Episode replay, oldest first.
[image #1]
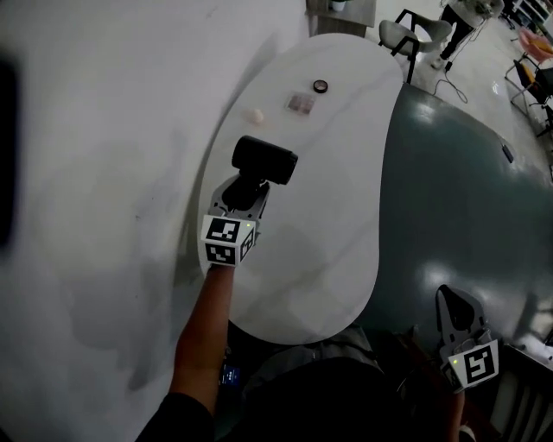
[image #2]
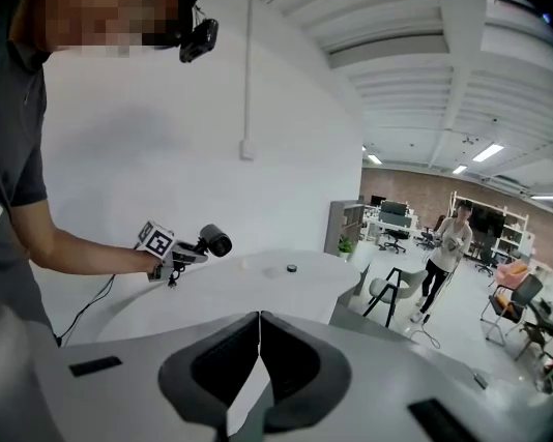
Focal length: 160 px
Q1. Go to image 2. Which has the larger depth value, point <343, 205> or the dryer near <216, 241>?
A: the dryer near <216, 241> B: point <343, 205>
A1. B

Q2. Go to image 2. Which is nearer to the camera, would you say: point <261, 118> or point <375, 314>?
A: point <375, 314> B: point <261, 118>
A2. B

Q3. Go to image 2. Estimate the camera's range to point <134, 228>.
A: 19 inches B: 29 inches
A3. A

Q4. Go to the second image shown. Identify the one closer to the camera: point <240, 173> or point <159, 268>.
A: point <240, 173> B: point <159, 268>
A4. B

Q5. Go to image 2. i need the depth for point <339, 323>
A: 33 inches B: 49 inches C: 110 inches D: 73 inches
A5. B

